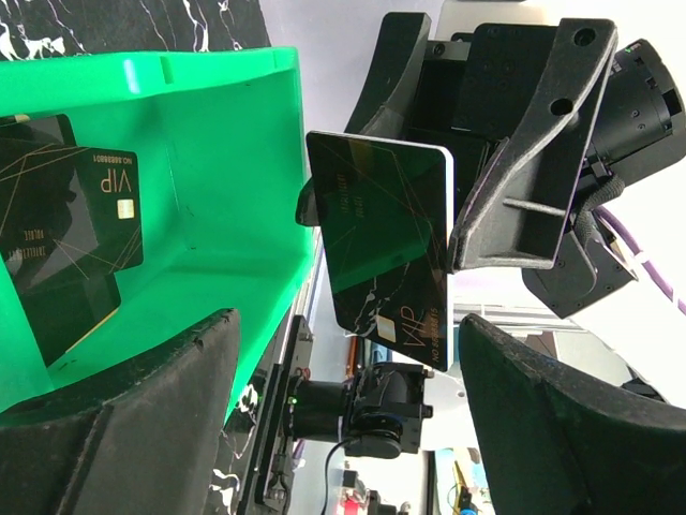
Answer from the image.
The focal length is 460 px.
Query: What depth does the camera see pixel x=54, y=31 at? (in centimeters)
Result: Its depth is about 18.4 cm.
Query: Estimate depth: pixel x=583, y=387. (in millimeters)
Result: I'd estimate 83 mm.
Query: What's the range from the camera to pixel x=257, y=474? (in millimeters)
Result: That's 424 mm.
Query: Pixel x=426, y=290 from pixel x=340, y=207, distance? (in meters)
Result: That's roughly 0.041 m.
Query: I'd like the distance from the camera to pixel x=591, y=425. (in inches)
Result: The camera is 2.6 in from pixel x=591, y=425.
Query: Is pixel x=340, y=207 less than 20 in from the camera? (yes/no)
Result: Yes
